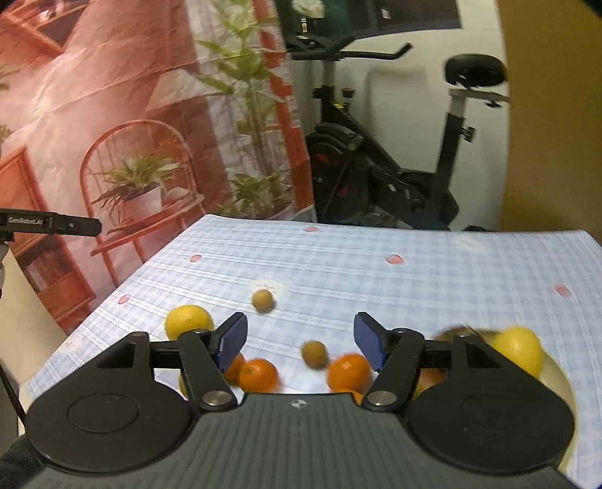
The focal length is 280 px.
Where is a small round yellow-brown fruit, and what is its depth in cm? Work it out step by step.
Position in the image: (314, 354)
Edge pixels: (301, 356), (327, 353)
Size in pixels = √((327 - 301)² + (356 - 353)²) = 26 px
Physical size ≈ 2.6 cm
Distance = focal length × physical size / size in pixels = 280 × 2.6 / 26 = 28.0 cm
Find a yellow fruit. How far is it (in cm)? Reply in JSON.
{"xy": [184, 318], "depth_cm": 29.3}
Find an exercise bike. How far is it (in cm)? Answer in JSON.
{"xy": [356, 177], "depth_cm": 119.2}
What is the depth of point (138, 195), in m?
0.83
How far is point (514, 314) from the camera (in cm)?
25.7
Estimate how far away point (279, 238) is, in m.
0.52
